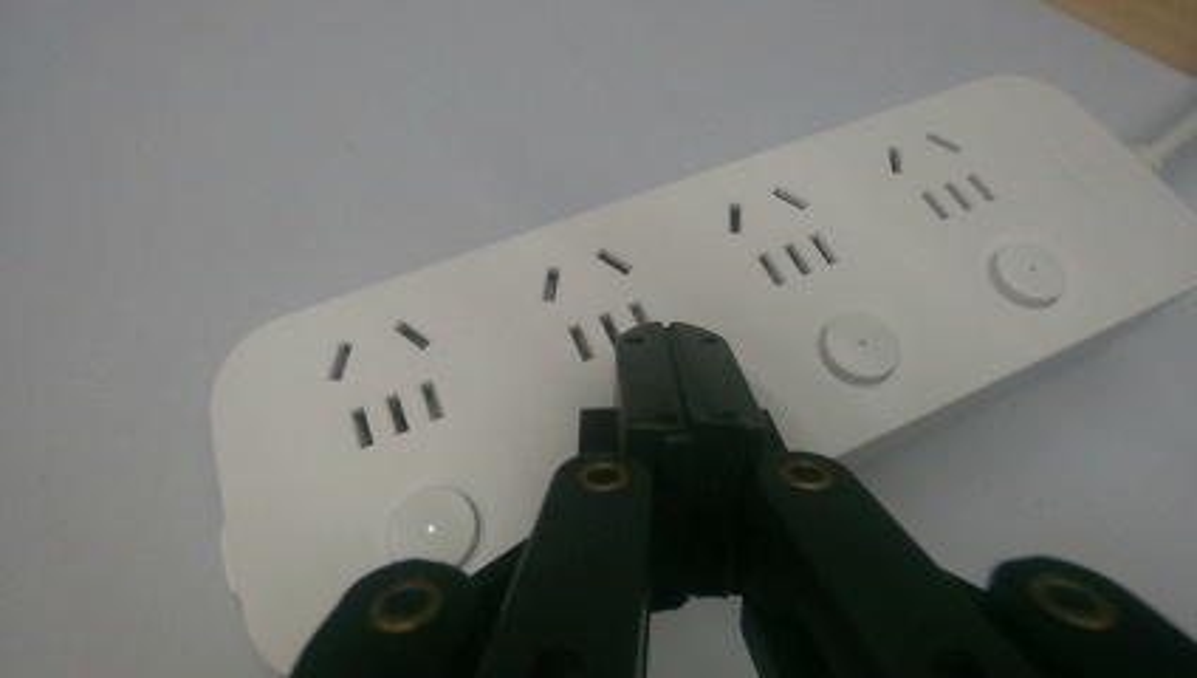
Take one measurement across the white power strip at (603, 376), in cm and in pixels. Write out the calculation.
True size ≈ 20.1 cm
Opposite edges: (227, 515), (1151, 174)
Apparent size = √((1151 − 227)² + (515 − 174)²) = 985 px
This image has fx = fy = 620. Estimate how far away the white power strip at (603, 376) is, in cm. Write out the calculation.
Distance = focal length × true size ÷ apparent size = 620 × 20.1 ÷ 985 = 12.7 cm
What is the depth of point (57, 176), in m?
0.172
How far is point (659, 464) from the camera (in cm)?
7.2
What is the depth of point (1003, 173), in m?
0.138
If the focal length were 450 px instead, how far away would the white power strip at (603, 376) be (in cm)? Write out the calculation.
Distance = focal length × true size ÷ apparent size = 450 × 20.1 ÷ 985 = 9.2 cm
